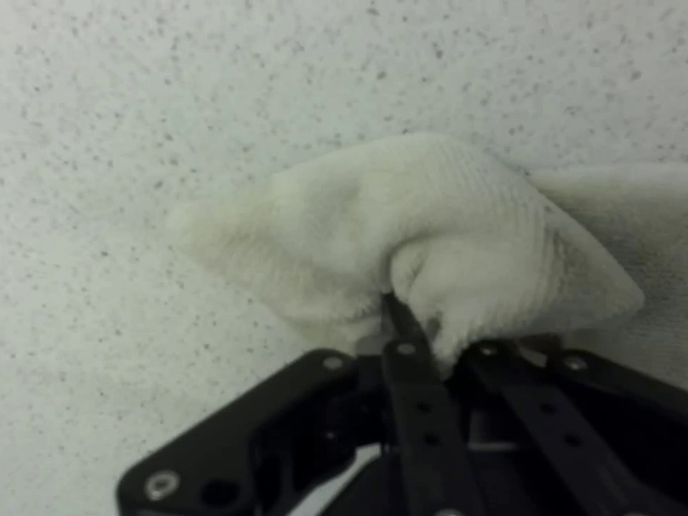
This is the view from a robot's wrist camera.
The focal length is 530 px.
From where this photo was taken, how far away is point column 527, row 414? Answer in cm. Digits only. 9.7
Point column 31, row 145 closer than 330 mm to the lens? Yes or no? yes
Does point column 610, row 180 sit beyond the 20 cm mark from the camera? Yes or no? no
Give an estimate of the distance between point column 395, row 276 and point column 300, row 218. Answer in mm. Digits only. 33
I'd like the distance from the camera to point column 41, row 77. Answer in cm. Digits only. 16.1
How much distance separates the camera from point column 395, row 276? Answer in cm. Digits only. 15.5
